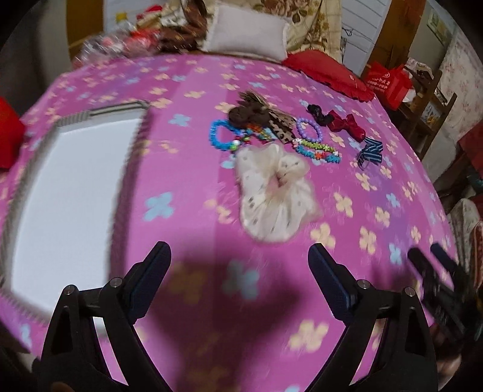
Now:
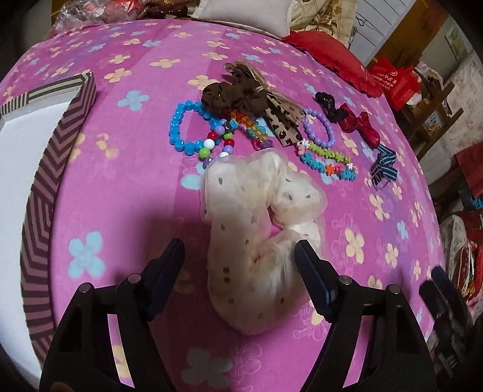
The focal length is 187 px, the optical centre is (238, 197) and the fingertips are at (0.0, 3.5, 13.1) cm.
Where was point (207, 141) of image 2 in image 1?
[235, 141]
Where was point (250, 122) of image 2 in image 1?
[259, 129]
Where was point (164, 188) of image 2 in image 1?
[211, 168]
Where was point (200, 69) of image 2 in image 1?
[221, 97]
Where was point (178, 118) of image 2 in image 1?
[214, 130]
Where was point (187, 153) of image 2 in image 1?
[222, 149]
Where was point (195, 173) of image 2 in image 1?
[229, 160]
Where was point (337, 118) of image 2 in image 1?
[326, 122]
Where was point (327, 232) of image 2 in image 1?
[318, 192]
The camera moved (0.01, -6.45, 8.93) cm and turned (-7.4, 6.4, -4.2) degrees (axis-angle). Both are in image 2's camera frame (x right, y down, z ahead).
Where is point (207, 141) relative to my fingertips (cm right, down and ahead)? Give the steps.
Same point in image 1: (235, 141)
Lens distortion: small
Corrected for the turn = (235, 141) rotated by (7.4, -6.4, 4.2) degrees = (219, 112)
Parallax in y = 112 - 141 = -29 px
Pixels from centre = 112 - 197 = -85 px
Depth = (focal length * move down - pixels from centre * move ahead) / parallax = (187 * (-6.45) - (-85) * 8.93) / (-29) = (-1206.15 - (-759.05)) / (-29) = -447.1 / (-29) = 15.4 cm
Right of the camera ~ -2.7 cm
Down from the camera ~ -4.8 cm
From the fingertips = (right, down, depth) - fingertips = (-2.7, -4.8, 15.4) - (0.0, 3.5, 13.1) = (-2.7, -8.3, 2.3) cm
Between the fingers? no
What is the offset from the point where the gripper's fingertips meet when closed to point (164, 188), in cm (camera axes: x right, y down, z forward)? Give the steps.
Same point in image 1: (211, 168)
Lens distortion: small
Corrected for the turn = (211, 168) rotated by (7.4, -6.4, 4.2) degrees = (191, 139)
Parallax in y = 139 - 188 = -49 px
Pixels from centre = 139 - 197 = -58 px
Depth = (focal length * move down - pixels from centre * move ahead) / parallax = (187 * (-6.45) - (-58) * 8.93) / (-49) = (-1206.15 - (-517.94)) / (-49) = -688.21 / (-49) = 14.0 cm
Right of the camera ~ -6.0 cm
Down from the camera ~ -0.8 cm
From the fingertips = (right, down, depth) - fingertips = (-6.0, -0.8, 14.0) - (0.0, 3.5, 13.1) = (-6.0, -4.3, 0.9) cm
Between the fingers? no
